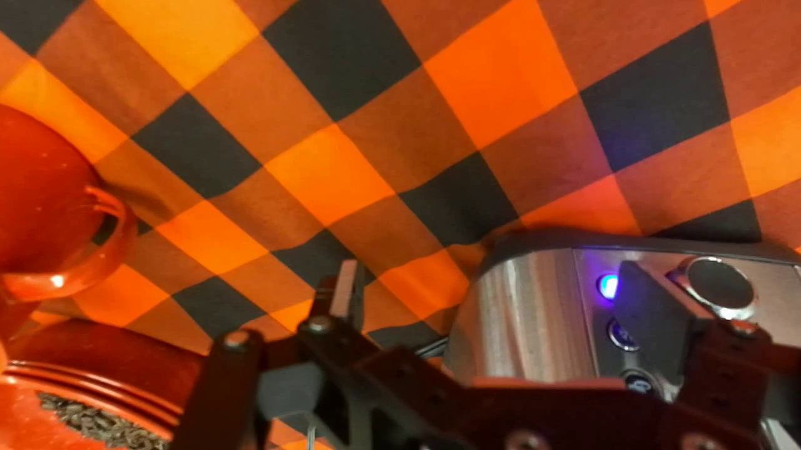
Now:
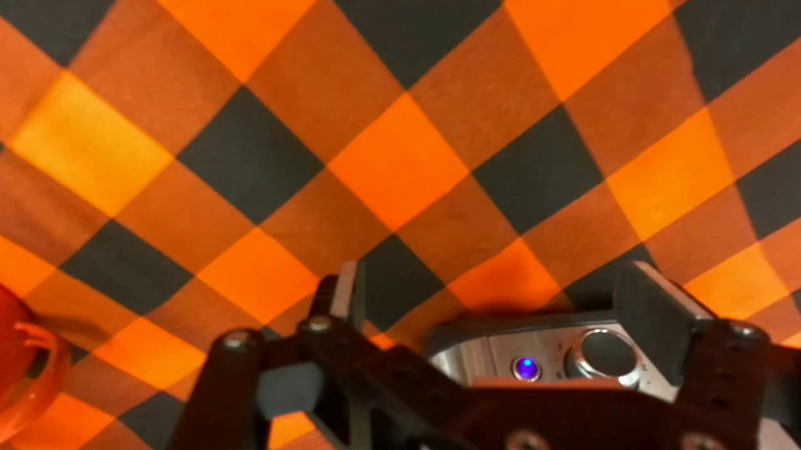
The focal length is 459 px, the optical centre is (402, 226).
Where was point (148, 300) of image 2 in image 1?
[214, 185]
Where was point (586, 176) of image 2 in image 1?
[709, 113]
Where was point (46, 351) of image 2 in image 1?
[114, 218]
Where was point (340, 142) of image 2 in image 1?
[442, 37]
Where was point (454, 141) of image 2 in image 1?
[570, 52]
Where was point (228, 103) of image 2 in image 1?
out of view
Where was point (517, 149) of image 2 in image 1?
[640, 71]
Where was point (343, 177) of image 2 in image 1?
[438, 80]
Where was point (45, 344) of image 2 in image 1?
[114, 212]
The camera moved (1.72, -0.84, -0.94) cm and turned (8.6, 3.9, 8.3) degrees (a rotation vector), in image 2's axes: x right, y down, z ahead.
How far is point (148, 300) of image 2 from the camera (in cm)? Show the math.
Match in image 1: (214, 185)
Lens distortion: small
Without the rotation = (214, 185) rotated by (-8.6, -3.9, -8.3) degrees = (177, 284)
Disparity in x = 177 - 148 = 29 px
Pixels from centre = 177 - 402 = -225 px
Depth = (focal length * move right - pixels from centre * move ahead) / disparity = (459 * 1.72 - (-225) * (-0.94)) / 29 = (789.48 - 211.5) / 29 = 577.98 / 29 = 19.9 cm
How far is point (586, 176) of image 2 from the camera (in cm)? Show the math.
Match in image 1: (709, 113)
Lens distortion: small
Without the rotation = (709, 113) rotated by (-8.6, -3.9, -8.3) degrees = (644, 149)
Disparity in x = 644 - 586 = 58 px
Pixels from centre = 644 - 402 = 242 px
Depth = (focal length * move right - pixels from centre * move ahead) / disparity = (459 * 1.72 - 242 * (-0.94)) / 58 = (789.48 - (-227.48)) / 58 = 1016.96 / 58 = 17.5 cm
